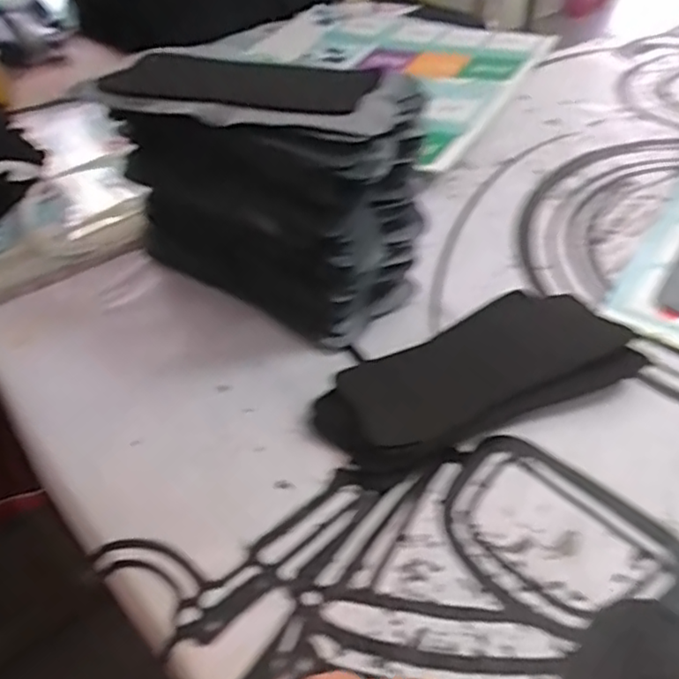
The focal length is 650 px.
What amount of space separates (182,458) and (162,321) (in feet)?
0.433

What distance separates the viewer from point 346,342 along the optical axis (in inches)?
17.86

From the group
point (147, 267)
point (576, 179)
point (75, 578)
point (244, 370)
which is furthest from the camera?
point (75, 578)

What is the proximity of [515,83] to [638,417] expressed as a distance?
1.751ft

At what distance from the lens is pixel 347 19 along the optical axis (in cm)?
98.9

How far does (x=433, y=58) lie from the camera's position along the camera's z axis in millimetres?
855

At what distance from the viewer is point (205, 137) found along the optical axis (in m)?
0.401

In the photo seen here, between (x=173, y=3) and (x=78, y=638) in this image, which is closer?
(x=173, y=3)

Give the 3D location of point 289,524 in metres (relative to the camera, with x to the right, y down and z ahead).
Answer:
(-0.027, 0.101, 0.352)

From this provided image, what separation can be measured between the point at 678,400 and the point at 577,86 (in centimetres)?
51.5

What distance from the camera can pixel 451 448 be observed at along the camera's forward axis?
37.7cm

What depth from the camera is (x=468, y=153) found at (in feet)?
2.086

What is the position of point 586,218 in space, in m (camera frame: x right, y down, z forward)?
(0.213, -0.104, 0.557)

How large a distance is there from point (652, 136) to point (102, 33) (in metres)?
0.750

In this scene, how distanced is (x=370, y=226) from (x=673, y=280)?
9.38 inches

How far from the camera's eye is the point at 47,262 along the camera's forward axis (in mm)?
559

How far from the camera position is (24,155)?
0.621 metres

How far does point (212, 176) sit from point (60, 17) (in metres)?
0.776

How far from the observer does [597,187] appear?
1.942ft

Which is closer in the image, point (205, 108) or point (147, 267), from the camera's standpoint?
point (205, 108)

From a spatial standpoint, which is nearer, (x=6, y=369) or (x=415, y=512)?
(x=415, y=512)

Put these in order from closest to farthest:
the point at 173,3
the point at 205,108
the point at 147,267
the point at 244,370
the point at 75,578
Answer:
the point at 205,108 < the point at 244,370 < the point at 147,267 < the point at 173,3 < the point at 75,578

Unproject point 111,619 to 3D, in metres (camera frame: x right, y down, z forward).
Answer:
(-0.398, 0.489, 1.129)
